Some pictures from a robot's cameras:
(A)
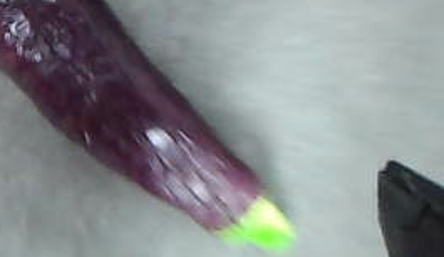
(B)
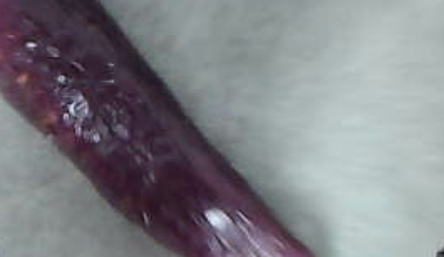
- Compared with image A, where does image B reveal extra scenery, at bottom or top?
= top
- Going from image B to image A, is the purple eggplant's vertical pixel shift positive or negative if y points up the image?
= positive
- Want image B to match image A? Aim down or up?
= down
